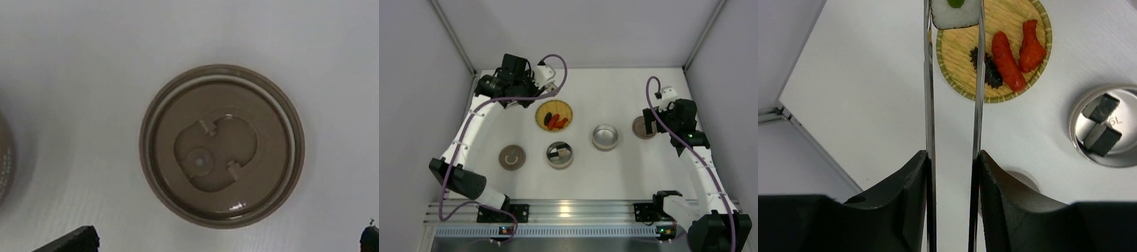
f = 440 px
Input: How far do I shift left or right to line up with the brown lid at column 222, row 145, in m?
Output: Estimate: 0.006 m to the left.
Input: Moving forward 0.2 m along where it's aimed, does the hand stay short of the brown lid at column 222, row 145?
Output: no
